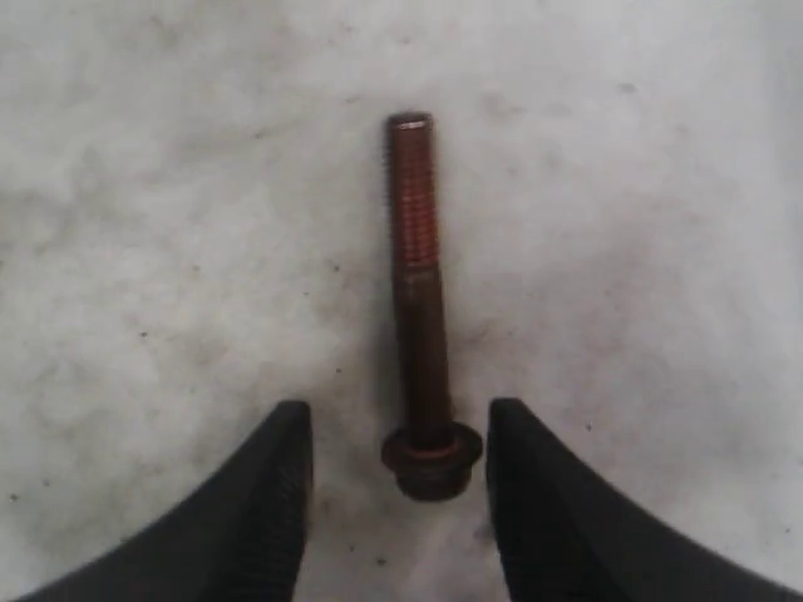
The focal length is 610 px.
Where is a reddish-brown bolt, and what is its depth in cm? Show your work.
Position in the image: (422, 314)
Edges: (432, 118), (432, 501)
Apparent size = 501 - 118 = 383 px
Actual size ≈ 7.4 cm
Distance = focal length × actual size / apparent size = 610 × 7.4 / 383 = 11.8 cm
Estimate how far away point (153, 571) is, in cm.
6.5
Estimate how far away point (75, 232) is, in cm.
10.9
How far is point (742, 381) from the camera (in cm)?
14.8
